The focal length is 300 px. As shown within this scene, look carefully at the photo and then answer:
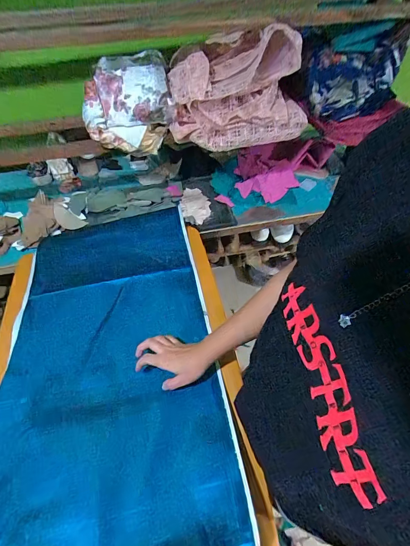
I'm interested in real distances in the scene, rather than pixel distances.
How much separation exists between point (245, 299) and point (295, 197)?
66.0cm

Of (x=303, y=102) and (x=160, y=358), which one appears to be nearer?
(x=160, y=358)

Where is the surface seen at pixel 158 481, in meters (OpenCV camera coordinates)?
(-0.070, 0.317, 0.458)

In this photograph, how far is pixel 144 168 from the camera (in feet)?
3.460

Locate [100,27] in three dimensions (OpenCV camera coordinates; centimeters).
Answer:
(-18.9, -44.6, 54.7)

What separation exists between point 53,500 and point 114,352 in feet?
0.810

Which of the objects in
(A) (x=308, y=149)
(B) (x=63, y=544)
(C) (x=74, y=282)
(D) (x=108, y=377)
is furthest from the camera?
(A) (x=308, y=149)

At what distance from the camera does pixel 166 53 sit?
27.61 inches

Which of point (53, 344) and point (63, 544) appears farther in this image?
point (53, 344)

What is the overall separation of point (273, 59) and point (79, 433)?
0.828 m

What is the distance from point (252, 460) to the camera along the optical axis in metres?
0.486

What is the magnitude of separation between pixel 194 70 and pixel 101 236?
0.445m

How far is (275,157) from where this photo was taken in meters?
1.053

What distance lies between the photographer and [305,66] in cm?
70.1

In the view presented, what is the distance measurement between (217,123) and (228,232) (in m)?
0.345

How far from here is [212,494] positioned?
441mm

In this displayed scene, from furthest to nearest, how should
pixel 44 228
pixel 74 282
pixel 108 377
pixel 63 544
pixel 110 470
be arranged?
pixel 44 228, pixel 74 282, pixel 108 377, pixel 110 470, pixel 63 544

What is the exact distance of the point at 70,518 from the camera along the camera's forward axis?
428mm

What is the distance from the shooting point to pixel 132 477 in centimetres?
46.5

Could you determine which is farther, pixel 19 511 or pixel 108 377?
pixel 108 377

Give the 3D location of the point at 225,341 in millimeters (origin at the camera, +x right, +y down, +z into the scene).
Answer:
(35, 116, 508)

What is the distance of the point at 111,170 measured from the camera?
107.7 centimetres

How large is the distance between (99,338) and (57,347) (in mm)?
85
